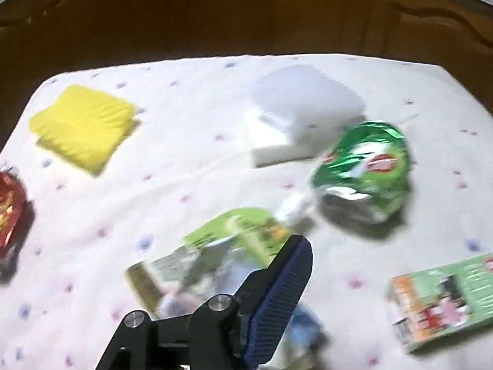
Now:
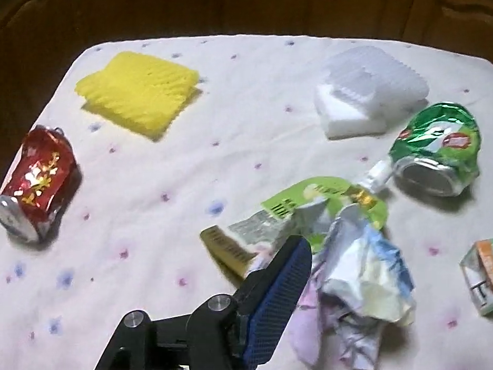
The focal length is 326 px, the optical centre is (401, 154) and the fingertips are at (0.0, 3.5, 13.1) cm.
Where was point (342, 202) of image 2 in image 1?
[249, 239]
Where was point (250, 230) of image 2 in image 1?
[169, 267]
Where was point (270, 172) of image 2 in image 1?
[196, 205]
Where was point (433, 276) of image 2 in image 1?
[352, 312]
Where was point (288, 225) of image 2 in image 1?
[196, 264]
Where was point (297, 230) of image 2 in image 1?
[210, 267]
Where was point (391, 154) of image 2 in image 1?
[313, 181]
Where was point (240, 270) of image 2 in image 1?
[153, 307]
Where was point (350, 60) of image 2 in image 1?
[276, 83]
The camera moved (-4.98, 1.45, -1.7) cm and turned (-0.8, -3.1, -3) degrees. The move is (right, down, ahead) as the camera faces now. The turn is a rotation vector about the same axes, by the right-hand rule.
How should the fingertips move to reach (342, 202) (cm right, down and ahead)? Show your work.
Same point in image 1: (249, 239)
Lens distortion: too large to triangulate
Depth ~ 21.1 cm
Right of the camera = (x - centre x) * depth / focal length = (342 - 401) * 21.1 / 326 = -3.8 cm
Down from the camera = (y - centre y) * depth / focal length = (202 - 154) * 21.1 / 326 = 3.1 cm
From the fingertips = (right, down, depth) - fingertips = (-3.8, 3.1, 21.1) - (0.0, 3.5, 13.1) = (-3.8, -0.4, 8.0) cm
Would the fingertips close on that exact spot? no
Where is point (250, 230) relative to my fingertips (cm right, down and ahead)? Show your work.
Same point in image 1: (169, 267)
Lens distortion: too large to triangulate
Depth ~ 19.4 cm
Right of the camera ~ -9.9 cm
Down from the camera ~ 5.0 cm
From the fingertips = (right, down, depth) - fingertips = (-9.9, 5.0, 19.4) - (0.0, 3.5, 13.1) = (-9.9, 1.5, 6.3) cm
Would the fingertips close on that exact spot? no
